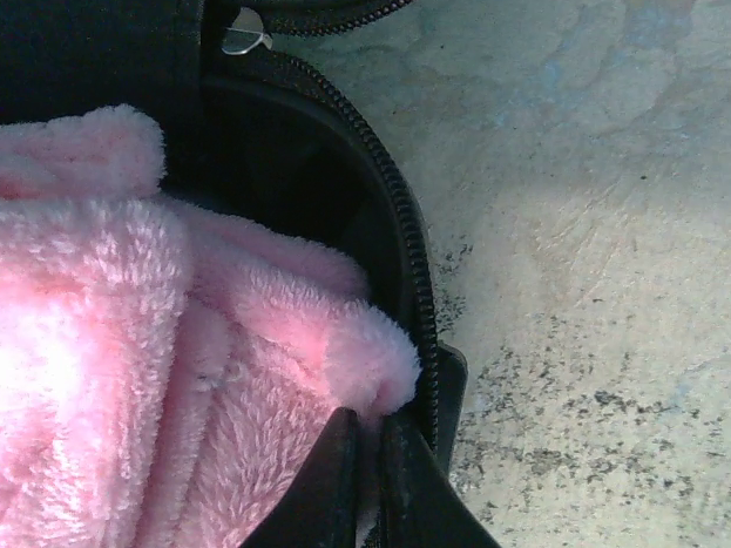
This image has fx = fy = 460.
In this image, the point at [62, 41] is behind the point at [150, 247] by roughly 0.029 m.
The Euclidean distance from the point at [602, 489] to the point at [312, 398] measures 0.146 m.
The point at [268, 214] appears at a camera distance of 0.131 m.
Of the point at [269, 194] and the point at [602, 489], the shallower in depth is the point at [269, 194].
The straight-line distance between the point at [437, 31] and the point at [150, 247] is 0.170 m.
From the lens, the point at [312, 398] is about 0.097 m away.
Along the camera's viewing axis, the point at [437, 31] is 0.199 m out.
